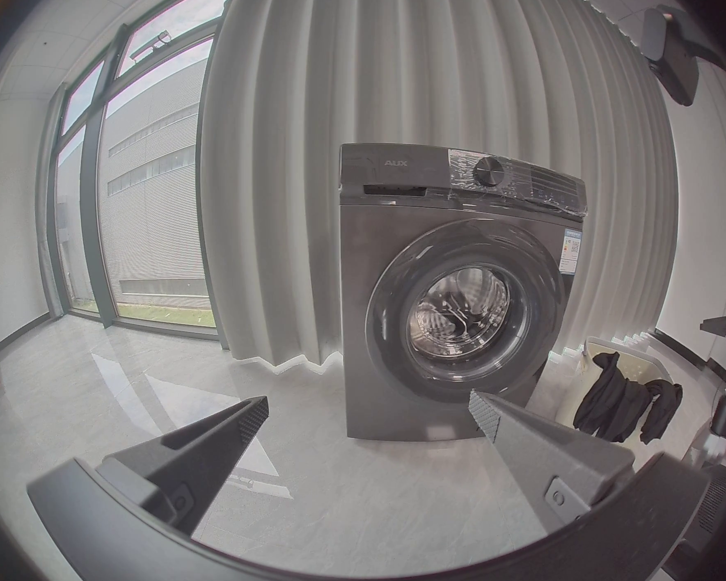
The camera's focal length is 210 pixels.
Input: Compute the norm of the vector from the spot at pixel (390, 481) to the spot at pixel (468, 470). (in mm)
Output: 248 millimetres
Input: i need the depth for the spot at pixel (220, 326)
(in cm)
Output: 104.1 centimetres
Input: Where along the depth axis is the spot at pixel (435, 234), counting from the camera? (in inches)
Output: 14.7 inches
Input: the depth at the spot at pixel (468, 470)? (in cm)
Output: 49.6 centimetres
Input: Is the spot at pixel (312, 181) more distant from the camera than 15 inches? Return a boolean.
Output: true
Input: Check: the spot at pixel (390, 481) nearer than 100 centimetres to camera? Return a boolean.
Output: true
